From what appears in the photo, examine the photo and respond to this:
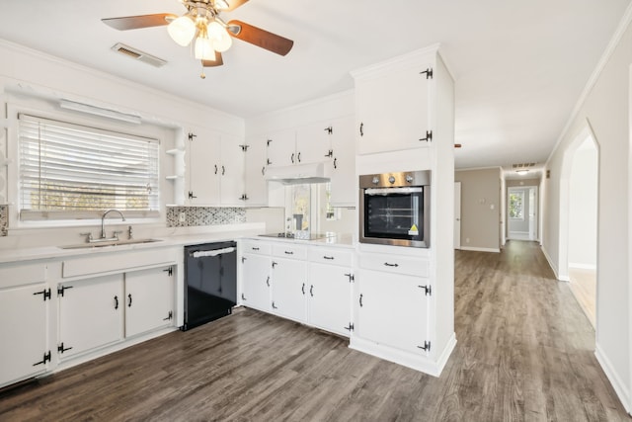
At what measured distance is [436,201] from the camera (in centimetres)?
238

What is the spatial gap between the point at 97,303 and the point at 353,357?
7.28 feet

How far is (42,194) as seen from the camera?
8.86 feet

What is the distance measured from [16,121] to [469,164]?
8.49 meters

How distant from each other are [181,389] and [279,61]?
104 inches

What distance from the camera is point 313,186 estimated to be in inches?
158

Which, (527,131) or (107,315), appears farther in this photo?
(527,131)

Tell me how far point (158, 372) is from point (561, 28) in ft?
12.7

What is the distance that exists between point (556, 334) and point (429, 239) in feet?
6.63

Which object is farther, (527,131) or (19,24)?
(527,131)

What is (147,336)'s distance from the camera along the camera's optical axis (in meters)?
2.89

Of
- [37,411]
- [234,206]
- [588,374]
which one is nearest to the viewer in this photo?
[37,411]

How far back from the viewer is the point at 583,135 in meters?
3.61

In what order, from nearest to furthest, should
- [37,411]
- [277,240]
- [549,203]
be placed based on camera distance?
[37,411], [277,240], [549,203]

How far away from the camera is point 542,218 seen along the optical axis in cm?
870

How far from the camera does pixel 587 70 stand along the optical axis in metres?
2.69

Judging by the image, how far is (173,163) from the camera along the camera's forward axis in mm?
3664

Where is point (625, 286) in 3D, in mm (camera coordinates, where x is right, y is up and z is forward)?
(2089, -506, 2020)

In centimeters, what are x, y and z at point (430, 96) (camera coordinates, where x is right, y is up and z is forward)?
(89, 89, 234)

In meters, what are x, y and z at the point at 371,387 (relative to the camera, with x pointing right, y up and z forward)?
(0.40, -1.27, 2.16)

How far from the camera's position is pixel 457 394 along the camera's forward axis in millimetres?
2076

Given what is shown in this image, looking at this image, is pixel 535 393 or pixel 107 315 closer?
pixel 535 393

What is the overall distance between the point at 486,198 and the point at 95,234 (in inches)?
351
